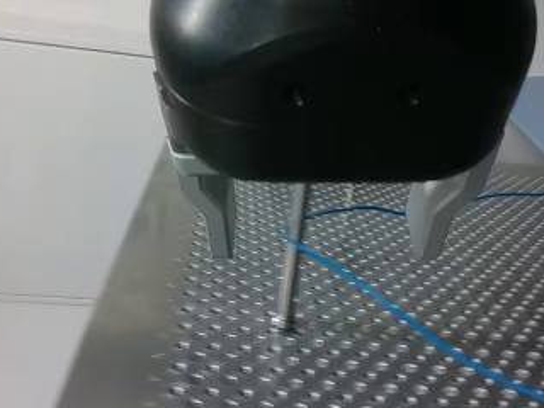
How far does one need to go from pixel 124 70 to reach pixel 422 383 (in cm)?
105.1

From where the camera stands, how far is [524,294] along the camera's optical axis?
44.6 cm

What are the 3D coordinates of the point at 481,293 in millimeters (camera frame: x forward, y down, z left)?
(442, 77, -182)

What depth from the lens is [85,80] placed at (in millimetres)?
1193

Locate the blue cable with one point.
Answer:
[396, 315]

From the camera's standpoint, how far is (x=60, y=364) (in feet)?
4.082

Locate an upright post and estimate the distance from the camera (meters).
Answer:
[286,262], 0.345 meters

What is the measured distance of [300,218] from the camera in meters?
0.332

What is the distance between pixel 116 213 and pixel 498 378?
1159mm

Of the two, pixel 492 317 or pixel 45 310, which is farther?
pixel 45 310

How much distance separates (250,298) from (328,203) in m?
0.226

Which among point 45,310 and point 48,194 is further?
point 45,310

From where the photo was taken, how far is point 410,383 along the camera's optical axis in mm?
325

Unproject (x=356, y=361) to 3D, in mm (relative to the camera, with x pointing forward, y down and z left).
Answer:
(339, 104, -56)

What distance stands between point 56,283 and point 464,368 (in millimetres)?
1311

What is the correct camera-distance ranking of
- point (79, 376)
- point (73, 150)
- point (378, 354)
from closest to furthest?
1. point (79, 376)
2. point (378, 354)
3. point (73, 150)

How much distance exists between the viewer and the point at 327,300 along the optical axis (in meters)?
0.402

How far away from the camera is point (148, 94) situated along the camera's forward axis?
4.002ft

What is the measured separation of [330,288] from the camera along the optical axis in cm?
41.9
